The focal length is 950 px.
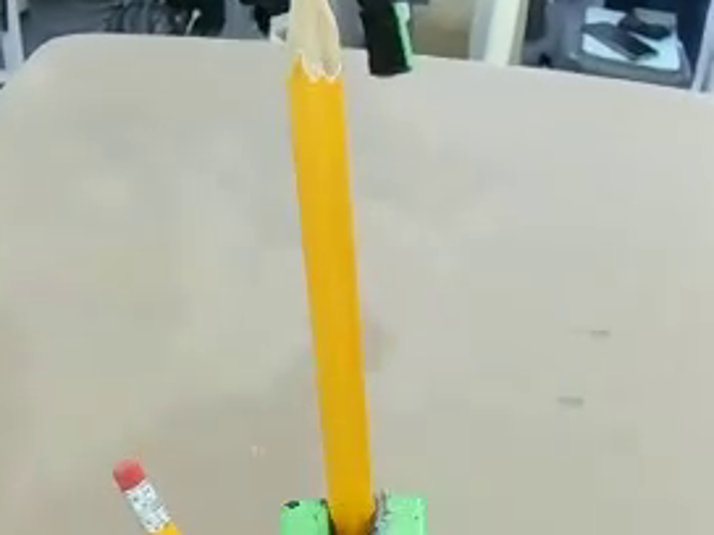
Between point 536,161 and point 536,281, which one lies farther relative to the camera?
point 536,161

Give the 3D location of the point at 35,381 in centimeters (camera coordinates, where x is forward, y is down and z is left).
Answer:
(44.1, 5.4, 15.6)

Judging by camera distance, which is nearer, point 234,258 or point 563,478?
point 563,478

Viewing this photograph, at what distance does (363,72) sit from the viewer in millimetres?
718

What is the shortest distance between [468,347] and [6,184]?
0.312 m

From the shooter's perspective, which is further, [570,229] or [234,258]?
[570,229]

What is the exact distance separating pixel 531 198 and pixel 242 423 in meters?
0.256

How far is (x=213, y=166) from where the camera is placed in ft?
1.968

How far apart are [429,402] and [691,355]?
0.147m

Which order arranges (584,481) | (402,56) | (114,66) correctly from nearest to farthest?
(584,481) → (402,56) → (114,66)

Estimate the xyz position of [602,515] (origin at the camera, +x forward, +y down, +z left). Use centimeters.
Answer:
(39.2, 10.6, -10.6)

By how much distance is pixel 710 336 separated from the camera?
0.491m

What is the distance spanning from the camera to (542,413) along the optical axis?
441mm

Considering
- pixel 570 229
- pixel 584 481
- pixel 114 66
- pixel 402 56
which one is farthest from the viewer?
pixel 114 66

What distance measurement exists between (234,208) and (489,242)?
15.1cm

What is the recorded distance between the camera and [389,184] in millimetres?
590

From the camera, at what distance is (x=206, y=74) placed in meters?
0.709

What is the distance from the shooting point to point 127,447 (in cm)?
41.2

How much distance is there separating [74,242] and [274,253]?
116 mm

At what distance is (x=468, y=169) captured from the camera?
0.613 meters

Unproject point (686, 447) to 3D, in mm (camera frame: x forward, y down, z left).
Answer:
(425, 83, -156)

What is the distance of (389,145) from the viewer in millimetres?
632

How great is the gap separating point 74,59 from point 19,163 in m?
0.158
